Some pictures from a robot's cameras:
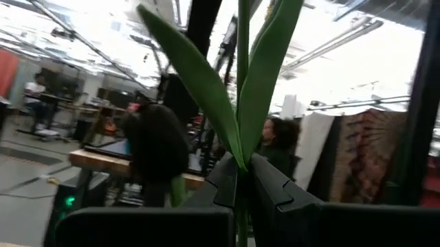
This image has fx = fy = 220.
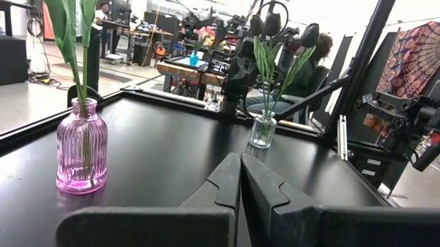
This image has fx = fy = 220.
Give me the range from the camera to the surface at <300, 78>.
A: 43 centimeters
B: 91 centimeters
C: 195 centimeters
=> C
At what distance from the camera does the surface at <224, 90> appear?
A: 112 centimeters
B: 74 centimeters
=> B
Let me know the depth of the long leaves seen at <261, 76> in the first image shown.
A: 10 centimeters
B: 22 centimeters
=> A
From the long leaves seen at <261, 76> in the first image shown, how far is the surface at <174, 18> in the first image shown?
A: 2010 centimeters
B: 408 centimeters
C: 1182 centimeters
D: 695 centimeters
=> B
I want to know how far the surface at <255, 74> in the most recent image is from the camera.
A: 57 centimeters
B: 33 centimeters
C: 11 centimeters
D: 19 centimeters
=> A
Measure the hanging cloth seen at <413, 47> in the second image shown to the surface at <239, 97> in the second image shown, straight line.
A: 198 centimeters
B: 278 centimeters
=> B
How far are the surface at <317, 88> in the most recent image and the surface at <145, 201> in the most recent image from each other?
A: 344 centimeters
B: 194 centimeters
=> B
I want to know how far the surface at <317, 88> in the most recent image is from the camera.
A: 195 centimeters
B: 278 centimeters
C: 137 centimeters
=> A
